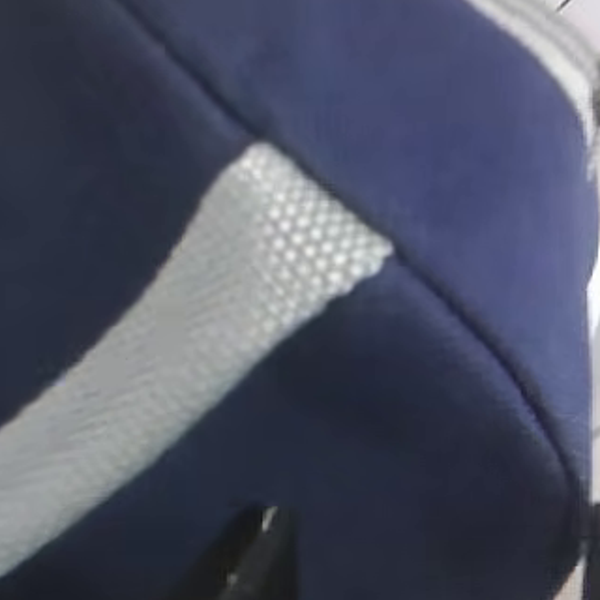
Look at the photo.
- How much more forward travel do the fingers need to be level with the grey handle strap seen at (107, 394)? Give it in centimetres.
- around 0.8 cm
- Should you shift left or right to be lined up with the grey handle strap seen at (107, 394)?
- left
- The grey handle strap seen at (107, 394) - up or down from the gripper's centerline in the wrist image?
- up
